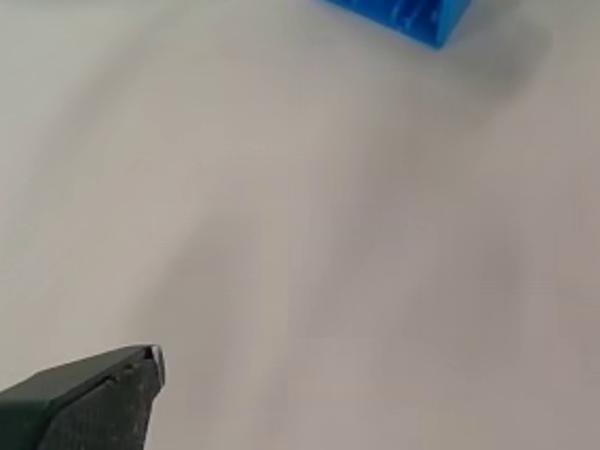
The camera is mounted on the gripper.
In this photo, of the surface at (326, 421) and the surface at (239, 24), the more distant one is the surface at (239, 24).
In this photo, of the surface at (541, 3) and the surface at (89, 296), the more distant one is the surface at (541, 3).
In this photo, of the surface at (104, 315) and the surface at (303, 45), the more distant one is the surface at (303, 45).
Taking depth into account, the surface at (541, 3) and the surface at (421, 178) are 5.3 cm apart.
The distance between the lens and the surface at (421, 178) is 16.5 cm.
